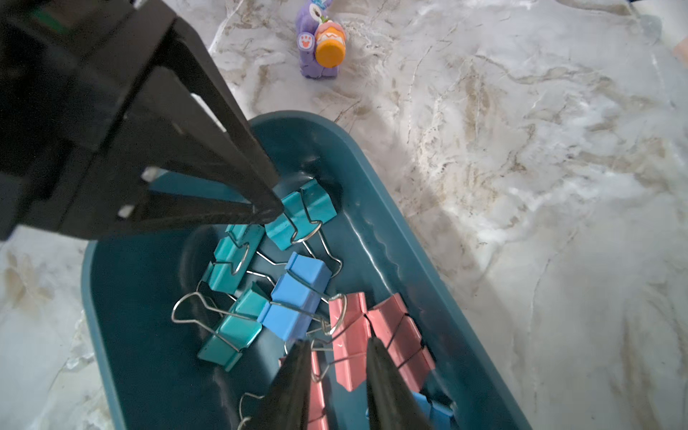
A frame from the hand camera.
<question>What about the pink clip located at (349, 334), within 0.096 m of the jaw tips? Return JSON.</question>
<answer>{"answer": true}</answer>
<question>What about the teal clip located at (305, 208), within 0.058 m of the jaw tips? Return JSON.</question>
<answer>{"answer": false}</answer>
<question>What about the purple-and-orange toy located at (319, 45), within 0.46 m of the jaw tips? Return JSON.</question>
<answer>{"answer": true}</answer>
